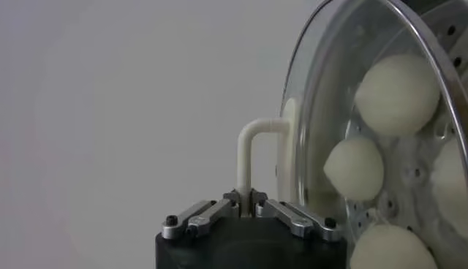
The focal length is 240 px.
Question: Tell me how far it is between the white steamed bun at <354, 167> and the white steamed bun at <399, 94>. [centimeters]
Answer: They're about 8.9 cm apart.

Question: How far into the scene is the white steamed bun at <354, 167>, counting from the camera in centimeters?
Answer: Somewhere near 25.0 cm.

